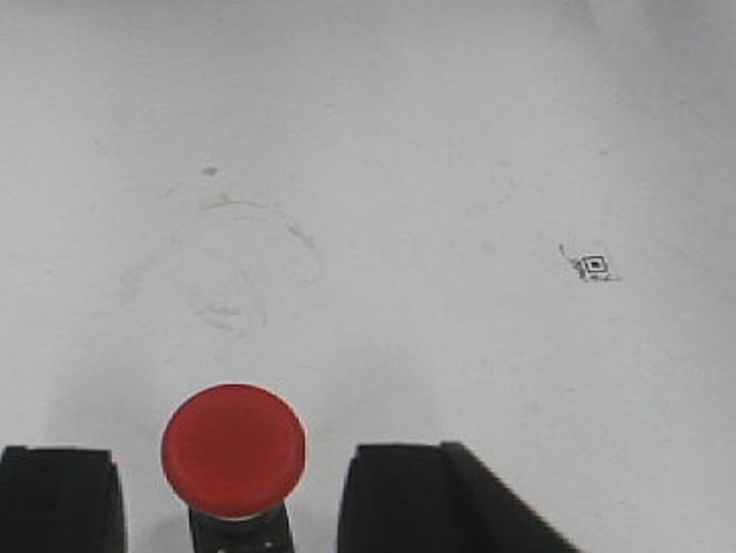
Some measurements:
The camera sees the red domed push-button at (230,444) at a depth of 0.268 meters.
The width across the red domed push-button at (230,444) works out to 0.037 meters.
